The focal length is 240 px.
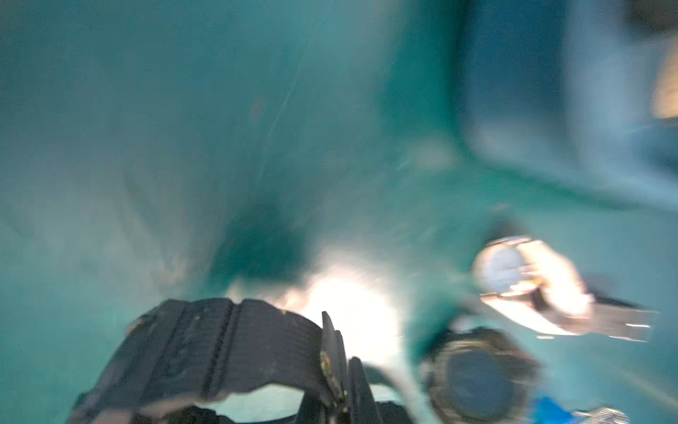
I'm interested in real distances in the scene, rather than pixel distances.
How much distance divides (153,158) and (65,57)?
4.0 cm

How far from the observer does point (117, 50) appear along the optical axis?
88 mm

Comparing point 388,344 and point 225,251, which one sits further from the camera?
point 388,344

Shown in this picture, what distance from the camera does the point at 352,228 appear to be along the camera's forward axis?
0.409 ft

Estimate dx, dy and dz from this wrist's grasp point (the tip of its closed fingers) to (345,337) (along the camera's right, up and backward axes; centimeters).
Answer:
(0.6, -1.3, -4.5)

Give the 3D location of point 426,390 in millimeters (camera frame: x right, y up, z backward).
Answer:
(57, -96, -146)

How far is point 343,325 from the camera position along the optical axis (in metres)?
0.138

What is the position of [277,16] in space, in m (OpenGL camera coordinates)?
(-0.023, 0.078, -0.095)

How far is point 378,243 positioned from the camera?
13.0 centimetres

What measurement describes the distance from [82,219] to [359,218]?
4.76 inches

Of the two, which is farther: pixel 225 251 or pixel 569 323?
pixel 569 323

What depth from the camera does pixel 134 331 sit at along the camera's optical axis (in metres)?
0.078

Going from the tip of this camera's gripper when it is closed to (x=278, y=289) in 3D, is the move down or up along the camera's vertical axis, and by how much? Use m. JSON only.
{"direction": "up", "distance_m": 0.018}

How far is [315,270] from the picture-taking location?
0.126 meters

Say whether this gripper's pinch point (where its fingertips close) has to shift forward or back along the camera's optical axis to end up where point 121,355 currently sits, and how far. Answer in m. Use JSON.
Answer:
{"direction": "back", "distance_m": 0.024}

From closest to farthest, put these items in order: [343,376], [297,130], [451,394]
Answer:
[343,376] → [297,130] → [451,394]

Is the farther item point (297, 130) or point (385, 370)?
point (385, 370)

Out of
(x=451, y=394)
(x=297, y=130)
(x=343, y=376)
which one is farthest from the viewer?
(x=451, y=394)

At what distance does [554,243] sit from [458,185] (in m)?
0.089

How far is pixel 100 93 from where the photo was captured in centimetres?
9.0

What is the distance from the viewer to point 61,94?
0.088 metres

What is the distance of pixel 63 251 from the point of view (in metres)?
0.100

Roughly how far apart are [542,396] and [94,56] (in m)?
0.337

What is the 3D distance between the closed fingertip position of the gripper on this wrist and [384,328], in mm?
59

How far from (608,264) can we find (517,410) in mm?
140

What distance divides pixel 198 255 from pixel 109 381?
2.13 inches

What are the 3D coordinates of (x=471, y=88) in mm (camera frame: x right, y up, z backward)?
(67, 62, -116)
